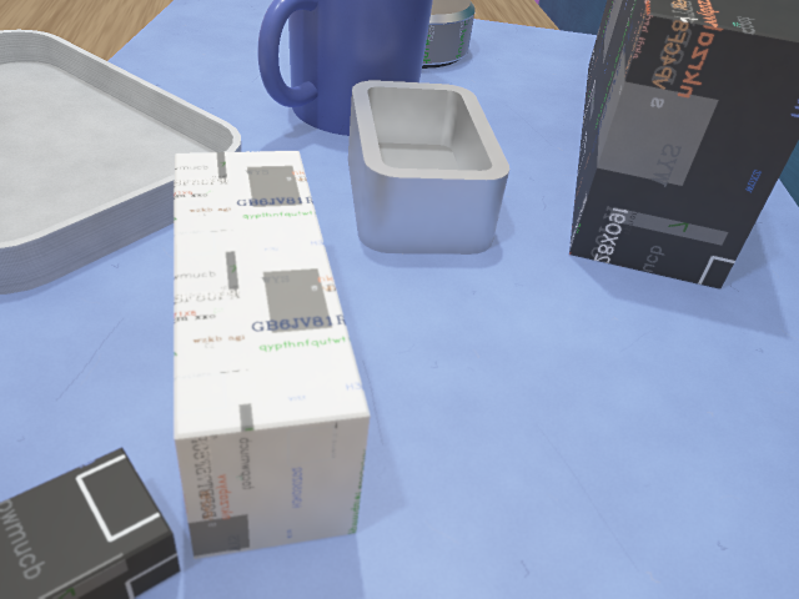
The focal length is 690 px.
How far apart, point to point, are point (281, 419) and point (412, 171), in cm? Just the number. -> 15
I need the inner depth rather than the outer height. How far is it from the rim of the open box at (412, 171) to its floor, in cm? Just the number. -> 3
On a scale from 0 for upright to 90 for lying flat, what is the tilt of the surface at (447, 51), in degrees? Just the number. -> 0
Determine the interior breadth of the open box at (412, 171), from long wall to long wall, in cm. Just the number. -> 5
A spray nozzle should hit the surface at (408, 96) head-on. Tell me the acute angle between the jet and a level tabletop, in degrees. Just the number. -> 0
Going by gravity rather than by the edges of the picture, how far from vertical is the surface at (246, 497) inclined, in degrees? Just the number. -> 0
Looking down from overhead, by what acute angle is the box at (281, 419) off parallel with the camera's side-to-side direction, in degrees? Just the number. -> 76
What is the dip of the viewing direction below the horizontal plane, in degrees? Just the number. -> 40
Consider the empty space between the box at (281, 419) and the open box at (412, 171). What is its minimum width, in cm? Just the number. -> 3
